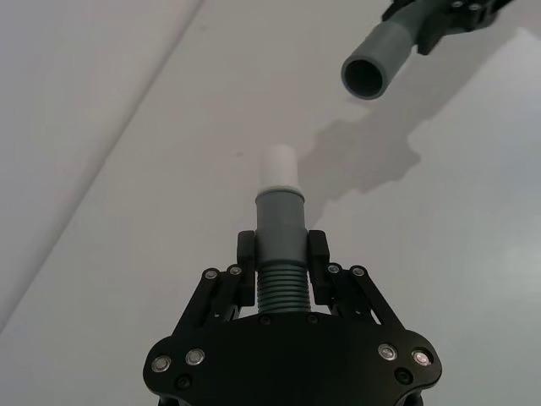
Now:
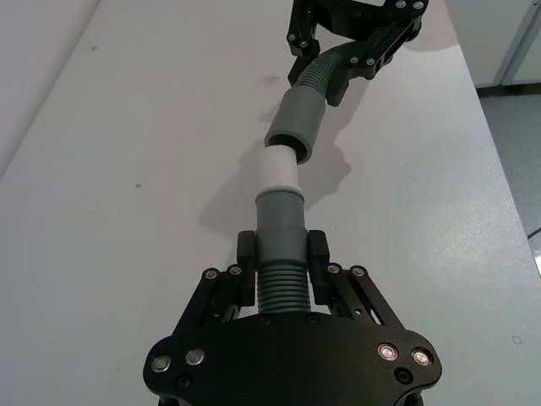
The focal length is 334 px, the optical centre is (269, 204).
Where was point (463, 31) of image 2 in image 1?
out of view
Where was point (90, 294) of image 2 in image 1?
[198, 243]
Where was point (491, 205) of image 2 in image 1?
out of view
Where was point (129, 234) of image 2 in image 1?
[233, 196]
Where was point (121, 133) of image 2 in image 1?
[227, 107]
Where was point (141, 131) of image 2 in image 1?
[245, 107]
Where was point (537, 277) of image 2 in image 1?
out of view
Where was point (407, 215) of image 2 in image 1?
[510, 209]
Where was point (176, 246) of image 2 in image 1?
hidden
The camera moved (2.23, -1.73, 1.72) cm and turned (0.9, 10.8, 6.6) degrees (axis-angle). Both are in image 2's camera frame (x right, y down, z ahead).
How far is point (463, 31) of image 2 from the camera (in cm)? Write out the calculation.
Same point in image 1: out of view, so can't triangulate
Depth by eye ≈ 95.8 cm
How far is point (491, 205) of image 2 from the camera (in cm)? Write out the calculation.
Same point in image 1: out of view, so can't triangulate
Depth by eye ≈ 24.2 cm
